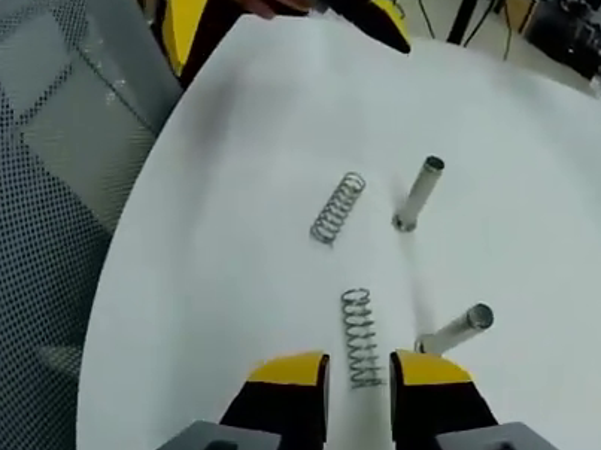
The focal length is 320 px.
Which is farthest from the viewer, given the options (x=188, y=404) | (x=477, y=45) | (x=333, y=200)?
(x=477, y=45)

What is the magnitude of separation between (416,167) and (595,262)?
192 millimetres

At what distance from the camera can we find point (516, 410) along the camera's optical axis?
0.125 meters

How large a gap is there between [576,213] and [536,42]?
4.758 meters

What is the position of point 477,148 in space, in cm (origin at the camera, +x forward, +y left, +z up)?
(25.8, -16.5, 7.3)

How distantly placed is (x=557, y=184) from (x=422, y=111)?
16.3 centimetres

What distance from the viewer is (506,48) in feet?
8.782

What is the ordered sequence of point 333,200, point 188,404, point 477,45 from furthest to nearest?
point 477,45, point 333,200, point 188,404

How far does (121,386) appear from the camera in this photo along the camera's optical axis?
130mm

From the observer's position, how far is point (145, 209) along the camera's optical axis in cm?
19.6

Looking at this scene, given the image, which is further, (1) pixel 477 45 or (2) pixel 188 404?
(1) pixel 477 45

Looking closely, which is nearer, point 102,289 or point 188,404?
point 188,404

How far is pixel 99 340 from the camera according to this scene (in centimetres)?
14.3

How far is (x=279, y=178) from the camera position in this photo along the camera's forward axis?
0.218 meters

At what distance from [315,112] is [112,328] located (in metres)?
0.229

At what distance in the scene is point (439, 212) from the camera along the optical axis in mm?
209

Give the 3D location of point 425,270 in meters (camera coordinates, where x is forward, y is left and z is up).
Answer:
(0.180, -0.076, -0.028)

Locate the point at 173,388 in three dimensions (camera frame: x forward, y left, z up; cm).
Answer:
(13.4, 6.6, -8.0)

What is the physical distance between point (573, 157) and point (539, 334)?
0.898ft

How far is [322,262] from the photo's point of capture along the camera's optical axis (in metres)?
0.181

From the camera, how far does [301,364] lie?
0.318 feet

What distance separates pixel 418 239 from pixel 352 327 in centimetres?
7.5

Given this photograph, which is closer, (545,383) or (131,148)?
(545,383)
